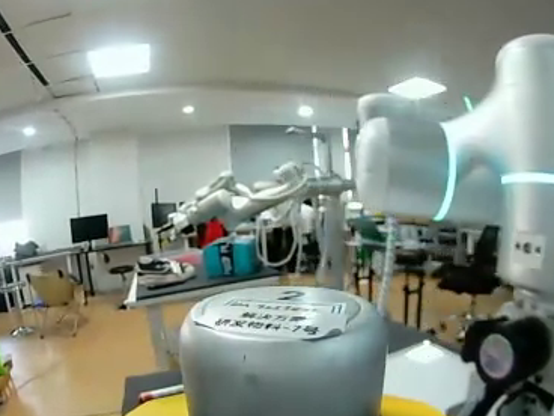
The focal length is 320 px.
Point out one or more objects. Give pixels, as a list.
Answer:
- silver cylindrical inspection probe (280, 338)

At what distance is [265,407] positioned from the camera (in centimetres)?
6.1

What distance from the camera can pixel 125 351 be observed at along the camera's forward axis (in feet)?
7.514

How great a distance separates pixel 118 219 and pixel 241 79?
8.949 ft

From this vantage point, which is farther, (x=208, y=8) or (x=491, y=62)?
(x=491, y=62)

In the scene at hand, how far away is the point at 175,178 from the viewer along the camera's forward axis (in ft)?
16.001

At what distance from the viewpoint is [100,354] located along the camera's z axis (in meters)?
2.209

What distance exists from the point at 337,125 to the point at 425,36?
3.037 metres

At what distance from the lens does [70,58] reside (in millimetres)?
2241

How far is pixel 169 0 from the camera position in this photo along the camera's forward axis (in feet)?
6.232

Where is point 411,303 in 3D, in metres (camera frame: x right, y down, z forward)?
(1.336, 0.916, 2.852)

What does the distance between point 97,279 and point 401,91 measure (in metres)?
5.222

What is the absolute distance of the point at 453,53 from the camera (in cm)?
275.3

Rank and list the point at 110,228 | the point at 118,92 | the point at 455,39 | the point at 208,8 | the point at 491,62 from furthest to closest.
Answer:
the point at 110,228, the point at 118,92, the point at 491,62, the point at 455,39, the point at 208,8

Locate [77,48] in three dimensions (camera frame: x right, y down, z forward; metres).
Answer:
(-1.728, -1.471, 2.144)

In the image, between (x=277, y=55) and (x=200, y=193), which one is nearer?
(x=200, y=193)

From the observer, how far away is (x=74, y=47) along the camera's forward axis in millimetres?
2098

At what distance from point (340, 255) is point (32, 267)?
13.998ft
